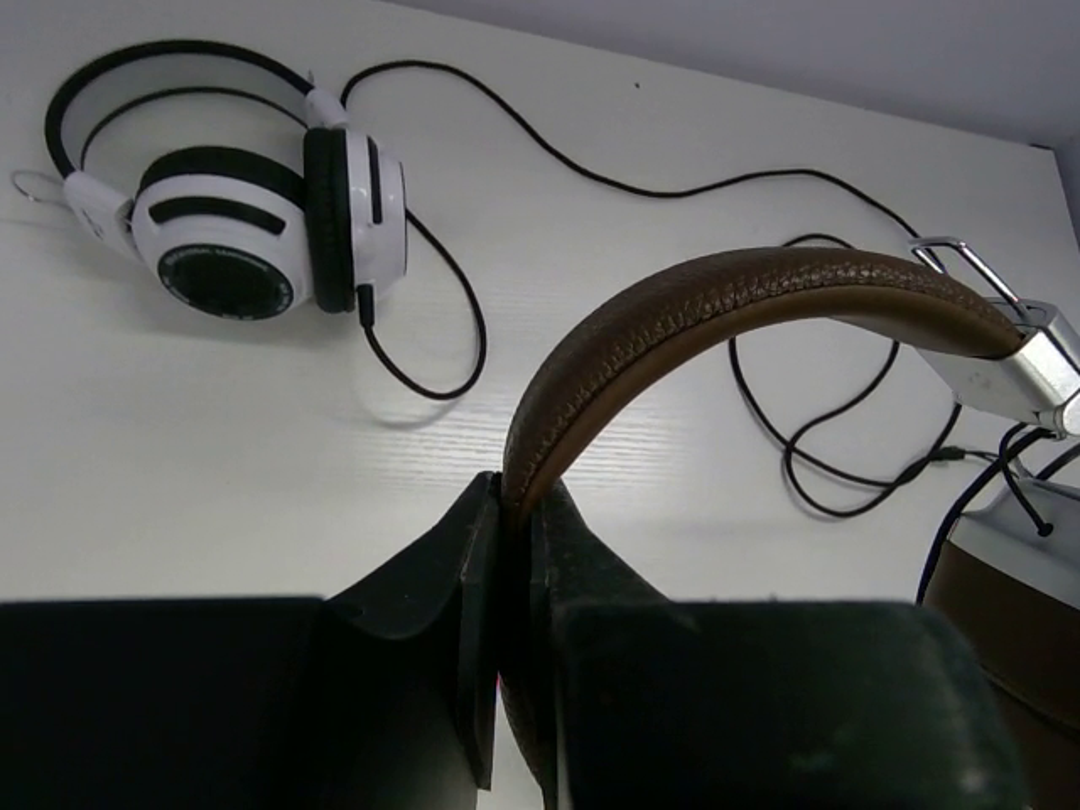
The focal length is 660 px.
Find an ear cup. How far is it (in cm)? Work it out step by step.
Location: (328, 211)
Edge pixels: (321, 128), (336, 313)
Apparent span = sqrt((336 - 321)^2 + (313 - 128)^2) = 186 px
Physical span ≈ 9.8 cm
Depth = focal length * physical span / apparent span = 660 * 9.8 / 186 = 34.8 cm
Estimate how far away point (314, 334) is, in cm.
40.7
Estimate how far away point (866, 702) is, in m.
0.03
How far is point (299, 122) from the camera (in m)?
0.43
